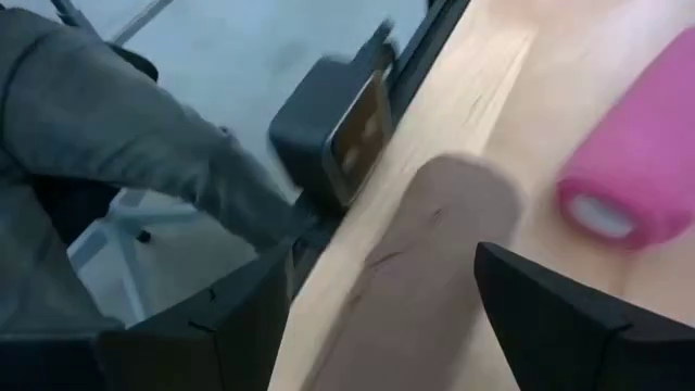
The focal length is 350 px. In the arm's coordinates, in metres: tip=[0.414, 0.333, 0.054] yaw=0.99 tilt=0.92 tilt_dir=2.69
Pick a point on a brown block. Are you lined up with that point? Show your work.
Brown block: pixel (418, 261)
Where the gripper would land, going straight down: (390, 289)
Gap right in the image ≈ 0.012 m
Gap up in the image ≈ 0.009 m
Image right, in the arm's axes = (cos(yaw), sin(yaw)) = (cos(0.99), sin(0.99)) = (0.549, 0.836)
Image up, in the arm's axes = (-sin(yaw), cos(yaw)) = (-0.836, 0.549)
Move = gap right * image right + gap up * image up = 0.012 * (0.549, 0.836) + 0.009 * (-0.836, 0.549) = (-0.001, 0.015) m
Goal = tip + move = (0.414, 0.333) + (-0.001, 0.015) = (0.413, 0.348) m
Length of the move = sqrt((-0.001)^2 + 0.015^2) = 0.015 m
Lined up (within 0.02 m)? 0.015 < 0.02, so yes
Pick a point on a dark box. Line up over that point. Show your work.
Dark box: pixel (338, 129)
Where the gripper would land, going straight down: (390, 289)
Gap right in the image ≈ -0.012 m
Gap up in the image ≈ 0.044 m
Image right, in the arm's axes = (cos(yaw), sin(yaw)) = (cos(0.99), sin(0.99)) = (0.549, 0.836)
Image up, in the arm's axes = (-sin(yaw), cos(yaw)) = (-0.836, 0.549)
Move = gap right * image right + gap up * image up = -0.012 * (0.549, 0.836) + 0.044 * (-0.836, 0.549) = (-0.043, 0.014) m
Goal = tip + move = (0.414, 0.333) + (-0.043, 0.014) = (0.371, 0.347) m
Length of the move = sqrt((-0.043)^2 + 0.014^2) = 0.045 m
Lined up to begin with (within 0.02 m)? 0.045 >= 0.02, so no
